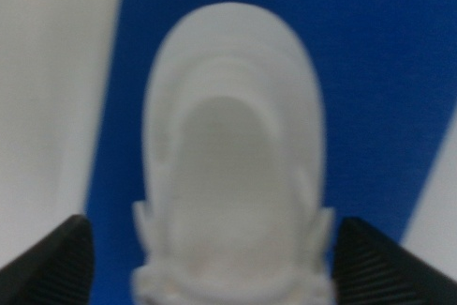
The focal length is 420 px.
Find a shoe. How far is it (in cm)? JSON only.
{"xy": [230, 145], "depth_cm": 13.2}
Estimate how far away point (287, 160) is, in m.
0.141
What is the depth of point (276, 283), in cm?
13.8
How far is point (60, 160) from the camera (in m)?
0.153
